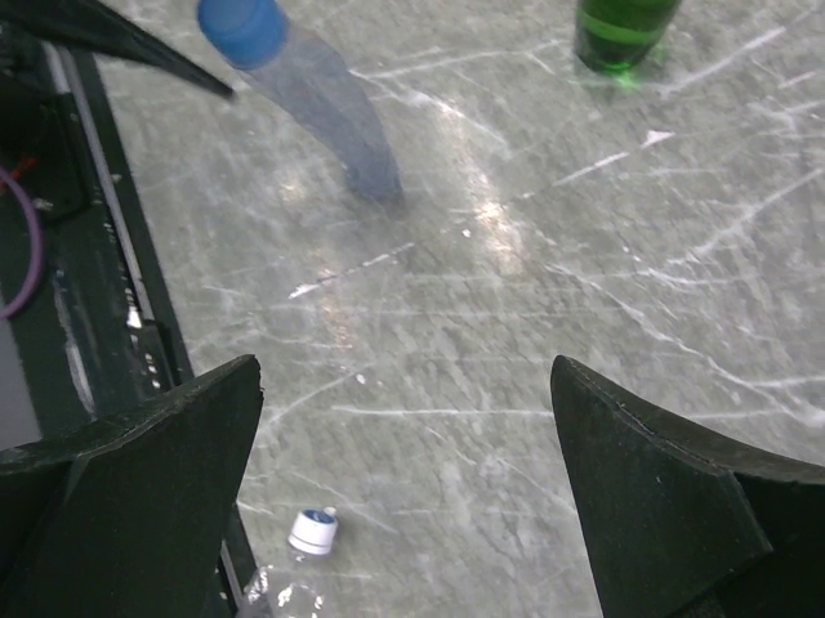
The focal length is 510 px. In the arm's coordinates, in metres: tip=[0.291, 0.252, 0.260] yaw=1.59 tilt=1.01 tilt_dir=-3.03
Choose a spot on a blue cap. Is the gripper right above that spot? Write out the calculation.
Blue cap: pixel (245, 28)
Where the gripper would land: (462, 369)
Offset right in the picture ~ -0.072 m
Offset up in the picture ~ 0.136 m
Picture right, in the arm's axes = (cos(yaw), sin(yaw)) = (cos(1.59), sin(1.59)) = (-0.019, 1.000)
Picture up, in the arm's axes = (-sin(yaw), cos(yaw)) = (-1.000, -0.019)
Move = offset right * picture right + offset up * picture up = -0.072 * (-0.019, 1.000) + 0.136 * (-1.000, -0.019) = (-0.135, -0.075) m
Target = tip + move = (0.291, 0.252) + (-0.135, -0.075) = (0.156, 0.177) m
Distance to move = sqrt((-0.135)**2 + (-0.075)**2) = 0.154 m
Lined up (within 0.02 m)? 0.154 >= 0.02, so no
